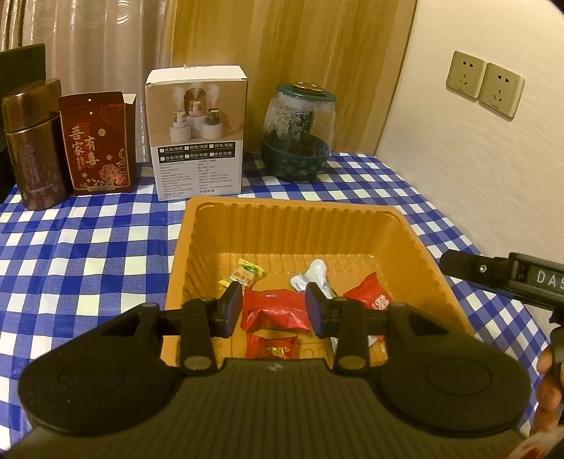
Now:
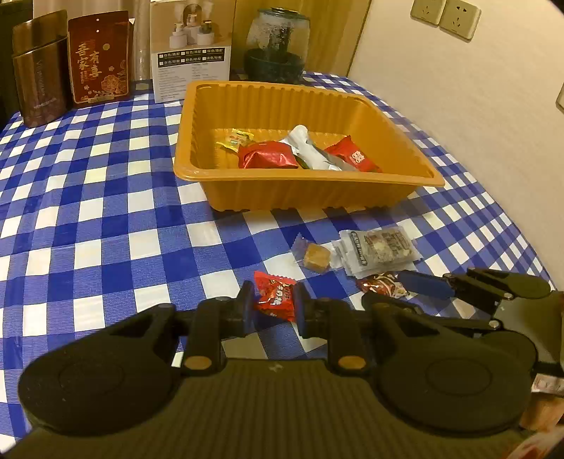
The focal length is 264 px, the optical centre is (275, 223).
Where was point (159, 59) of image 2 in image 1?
[160, 154]
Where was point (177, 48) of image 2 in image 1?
[180, 142]
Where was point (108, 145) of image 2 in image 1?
[102, 262]
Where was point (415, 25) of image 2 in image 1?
[451, 98]
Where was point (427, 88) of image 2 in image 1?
[463, 175]
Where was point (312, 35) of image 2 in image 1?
[339, 111]
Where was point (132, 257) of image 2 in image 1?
hidden
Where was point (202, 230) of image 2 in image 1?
hidden
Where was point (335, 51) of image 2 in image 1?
[363, 127]
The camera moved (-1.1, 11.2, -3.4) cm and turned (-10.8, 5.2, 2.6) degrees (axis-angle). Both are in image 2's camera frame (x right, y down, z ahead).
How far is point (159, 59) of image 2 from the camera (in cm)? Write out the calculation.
Same point in image 1: (160, 154)
Lens distortion: too large to triangulate
Depth ≈ 32.8 cm
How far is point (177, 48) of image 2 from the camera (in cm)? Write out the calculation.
Same point in image 1: (180, 142)
Lens distortion: too large to triangulate
Depth ≈ 32.7 cm
